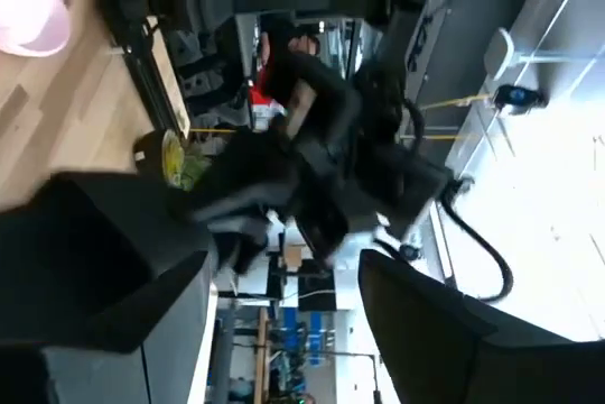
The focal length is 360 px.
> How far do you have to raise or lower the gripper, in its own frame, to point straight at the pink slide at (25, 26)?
up 0.091 m
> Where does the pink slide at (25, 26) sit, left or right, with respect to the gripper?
left
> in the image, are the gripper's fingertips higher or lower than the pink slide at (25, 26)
lower
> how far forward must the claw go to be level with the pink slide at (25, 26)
about 0.262 m
